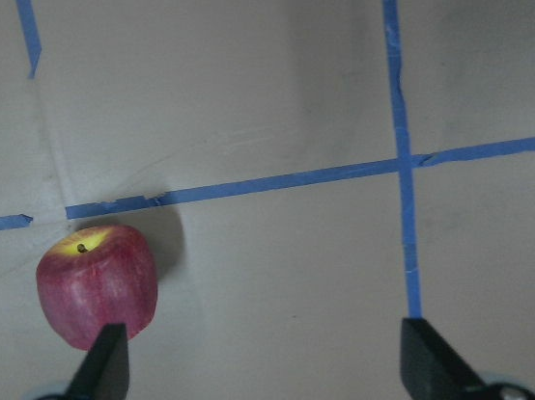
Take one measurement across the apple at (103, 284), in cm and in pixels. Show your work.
Actual size ≈ 7.3 cm
Endpoints: (39, 301), (155, 271)
Size in the image = √((155 − 39)² + (301 − 271)²) = 120 px
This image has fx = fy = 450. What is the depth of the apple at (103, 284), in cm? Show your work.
Depth = focal length × actual size ÷ size in the image = 450 × 7.3 ÷ 120 = 27.4 cm
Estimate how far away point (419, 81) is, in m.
0.306
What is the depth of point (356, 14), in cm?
29.6
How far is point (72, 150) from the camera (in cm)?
31.6
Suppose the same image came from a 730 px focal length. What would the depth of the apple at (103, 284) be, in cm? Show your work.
Depth = focal length × actual size ÷ size in the image = 730 × 7.3 ÷ 120 = 44.4 cm
